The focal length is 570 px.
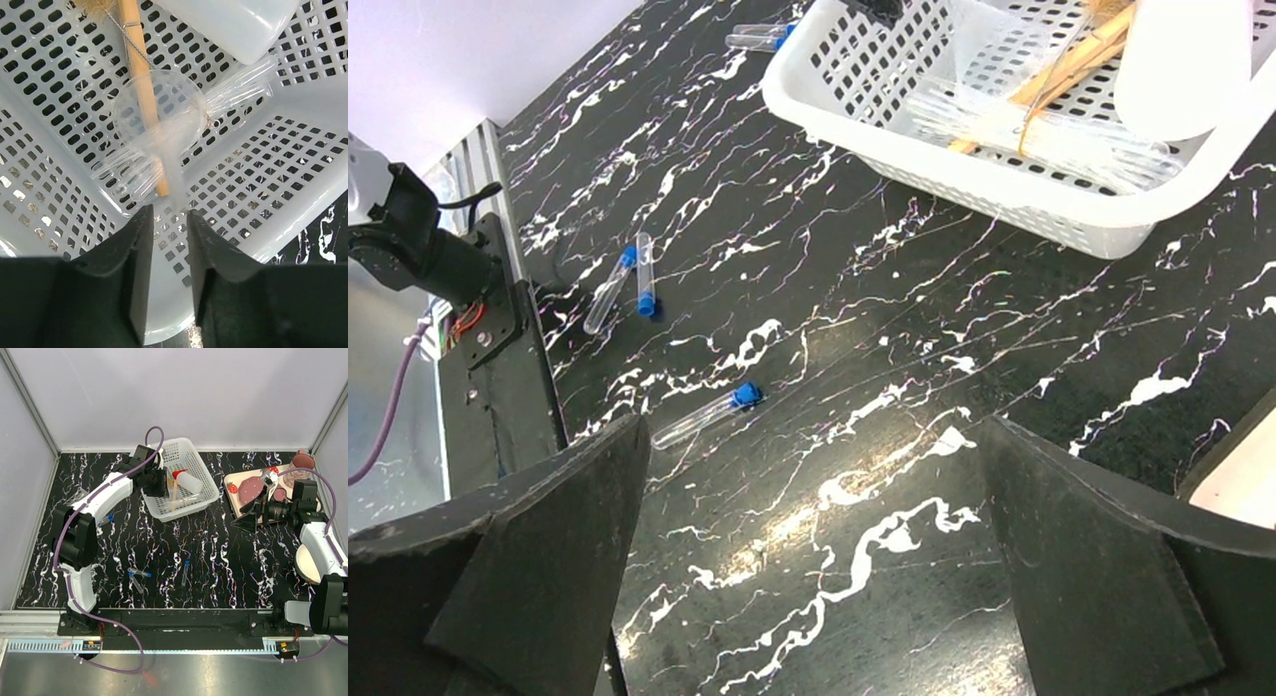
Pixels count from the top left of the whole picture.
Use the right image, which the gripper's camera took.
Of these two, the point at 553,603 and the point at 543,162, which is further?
the point at 543,162

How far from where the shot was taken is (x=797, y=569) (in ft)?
1.10

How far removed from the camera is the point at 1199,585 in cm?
6.3

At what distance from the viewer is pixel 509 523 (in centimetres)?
8.2

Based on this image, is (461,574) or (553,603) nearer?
(461,574)

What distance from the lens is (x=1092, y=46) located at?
357 millimetres

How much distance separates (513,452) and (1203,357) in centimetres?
50.1

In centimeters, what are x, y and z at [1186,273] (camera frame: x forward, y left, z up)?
(30.6, -20.1, 4.4)

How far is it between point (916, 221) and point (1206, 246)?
17.2 centimetres

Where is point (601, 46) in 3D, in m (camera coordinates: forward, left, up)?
(0.701, 0.270, 0.383)

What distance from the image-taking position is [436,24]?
0.66m

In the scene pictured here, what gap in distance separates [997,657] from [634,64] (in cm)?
67.9

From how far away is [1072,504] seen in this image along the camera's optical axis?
0.09 metres

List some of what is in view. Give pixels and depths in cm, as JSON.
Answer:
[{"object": "blue-capped tube", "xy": [708, 416], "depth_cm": 39.8}]

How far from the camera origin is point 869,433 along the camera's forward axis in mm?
350

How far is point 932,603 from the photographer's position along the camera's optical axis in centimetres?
29.8

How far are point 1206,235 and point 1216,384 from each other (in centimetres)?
8.7

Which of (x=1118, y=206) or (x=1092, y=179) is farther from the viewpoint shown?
(x=1092, y=179)
